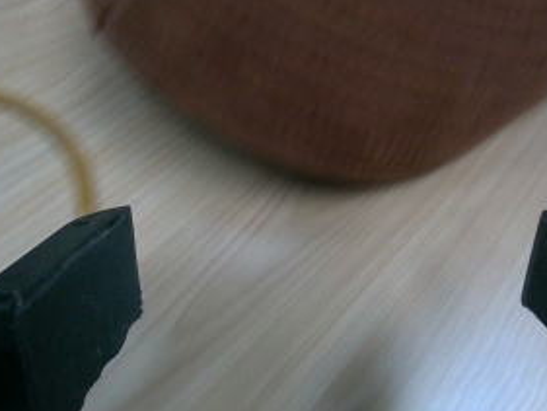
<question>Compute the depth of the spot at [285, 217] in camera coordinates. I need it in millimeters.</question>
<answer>163 millimeters</answer>
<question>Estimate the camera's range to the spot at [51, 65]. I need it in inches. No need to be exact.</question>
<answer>8 inches</answer>
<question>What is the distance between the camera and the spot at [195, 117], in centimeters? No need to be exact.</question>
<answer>19 centimeters</answer>
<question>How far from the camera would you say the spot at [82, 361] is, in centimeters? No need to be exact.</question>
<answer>7 centimeters</answer>
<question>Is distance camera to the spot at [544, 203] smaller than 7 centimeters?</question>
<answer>nope</answer>
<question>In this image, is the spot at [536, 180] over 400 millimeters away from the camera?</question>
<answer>nope</answer>
